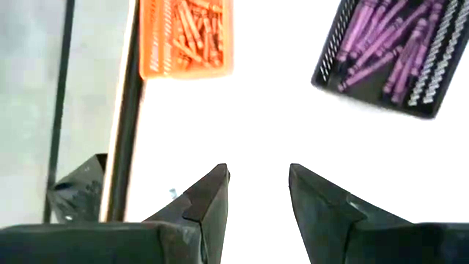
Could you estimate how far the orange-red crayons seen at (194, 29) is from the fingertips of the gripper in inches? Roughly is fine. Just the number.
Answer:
11
